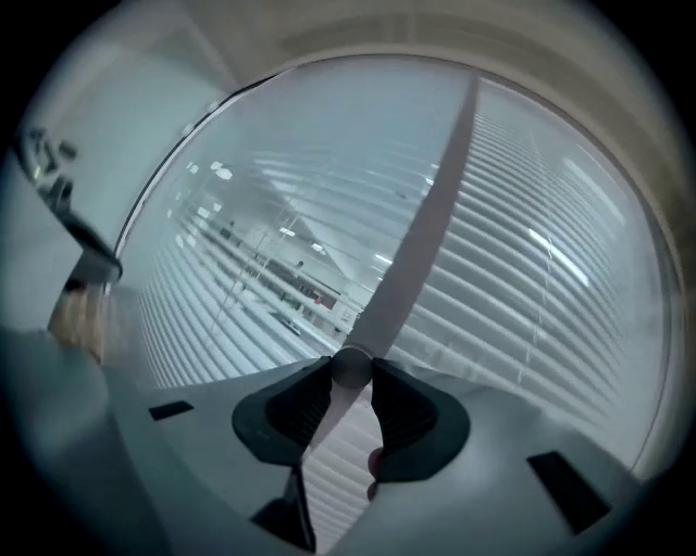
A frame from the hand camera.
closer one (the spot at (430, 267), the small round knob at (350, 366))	small round knob at (350, 366)
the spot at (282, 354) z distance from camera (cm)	14.4
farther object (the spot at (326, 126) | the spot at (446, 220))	spot at (326, 126)
